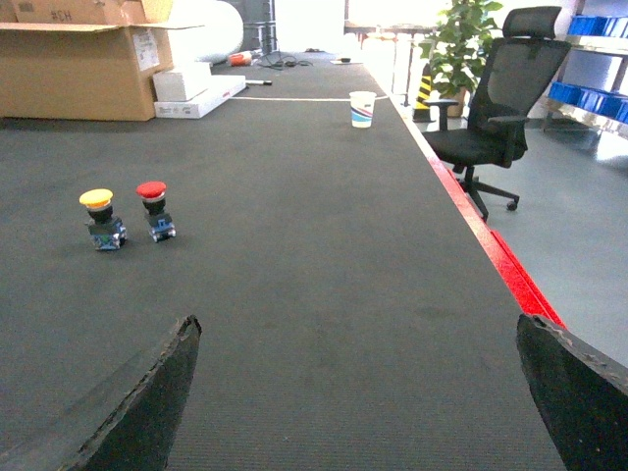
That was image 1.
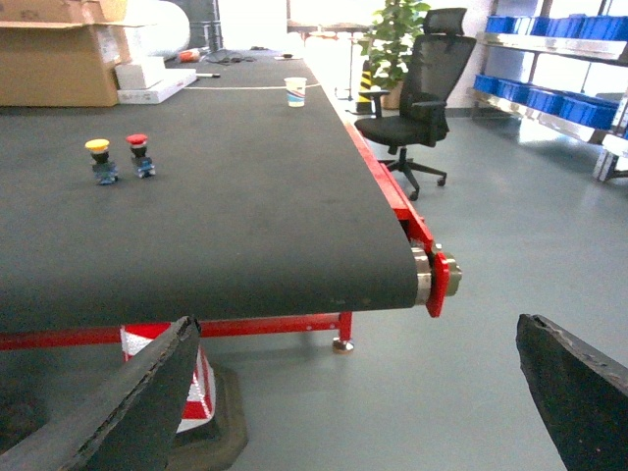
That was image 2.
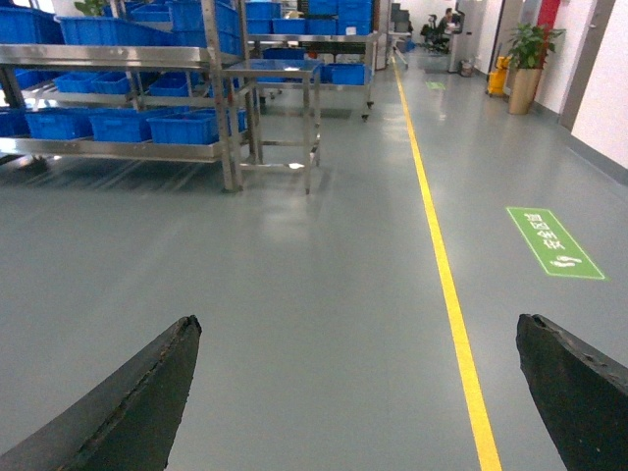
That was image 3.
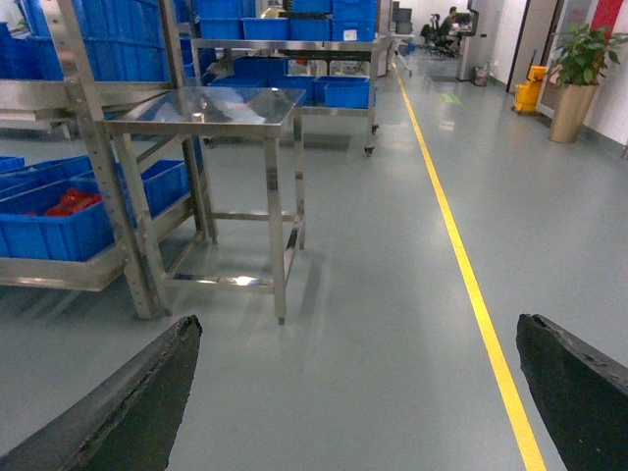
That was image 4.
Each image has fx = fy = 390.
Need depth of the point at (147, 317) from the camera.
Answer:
151.4 cm
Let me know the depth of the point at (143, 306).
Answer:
148.3 cm
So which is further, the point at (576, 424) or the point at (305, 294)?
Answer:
the point at (305, 294)
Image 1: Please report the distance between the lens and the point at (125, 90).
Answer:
109.3 cm
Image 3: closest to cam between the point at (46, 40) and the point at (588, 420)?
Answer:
the point at (588, 420)
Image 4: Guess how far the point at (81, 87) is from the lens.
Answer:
106.6 cm
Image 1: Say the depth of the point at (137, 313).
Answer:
42.8 cm
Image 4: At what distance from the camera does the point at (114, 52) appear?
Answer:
137.5 cm
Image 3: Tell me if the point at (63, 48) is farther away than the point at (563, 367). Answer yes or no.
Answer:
yes
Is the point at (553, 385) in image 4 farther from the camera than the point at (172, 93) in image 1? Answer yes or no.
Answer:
no
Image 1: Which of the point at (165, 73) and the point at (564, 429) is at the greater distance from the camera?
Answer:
the point at (165, 73)
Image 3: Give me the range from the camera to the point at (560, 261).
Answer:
190.8 cm
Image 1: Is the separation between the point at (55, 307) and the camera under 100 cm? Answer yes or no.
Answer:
yes
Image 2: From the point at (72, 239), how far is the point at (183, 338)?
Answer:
58.3 cm
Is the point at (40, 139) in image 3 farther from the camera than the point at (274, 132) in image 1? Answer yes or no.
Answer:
yes
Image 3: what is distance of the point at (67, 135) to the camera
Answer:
246.6 cm
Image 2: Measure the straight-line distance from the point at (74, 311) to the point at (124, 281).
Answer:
7.5 cm
